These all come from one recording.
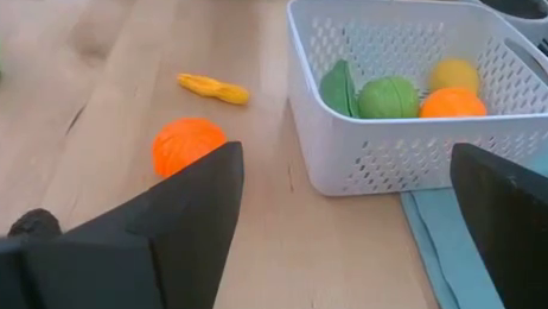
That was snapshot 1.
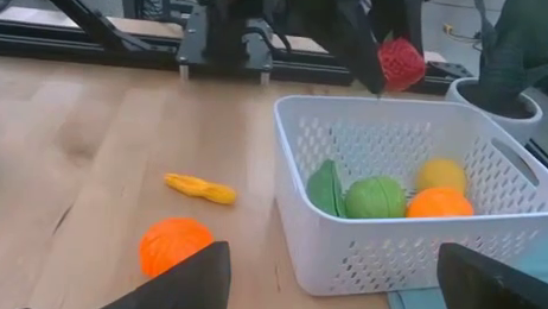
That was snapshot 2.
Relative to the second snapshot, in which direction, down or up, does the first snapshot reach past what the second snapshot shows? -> down
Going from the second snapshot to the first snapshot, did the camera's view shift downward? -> yes
